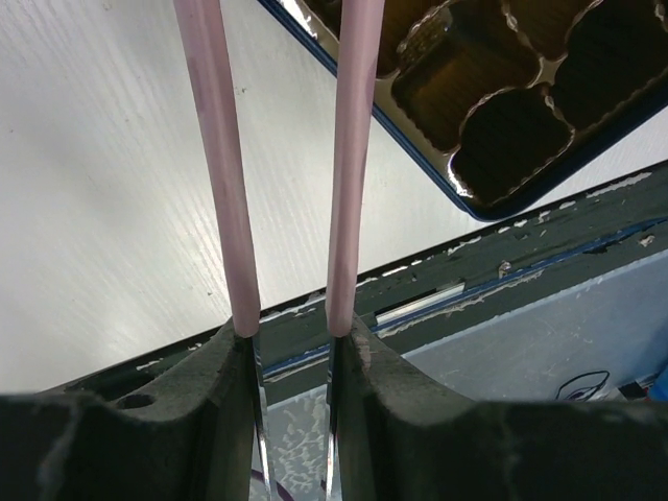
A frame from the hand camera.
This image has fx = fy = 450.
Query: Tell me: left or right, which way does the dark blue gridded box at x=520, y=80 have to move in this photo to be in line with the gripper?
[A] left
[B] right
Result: A
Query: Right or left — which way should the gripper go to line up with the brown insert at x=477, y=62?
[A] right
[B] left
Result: A
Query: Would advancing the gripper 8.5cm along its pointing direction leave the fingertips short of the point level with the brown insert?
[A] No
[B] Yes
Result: A
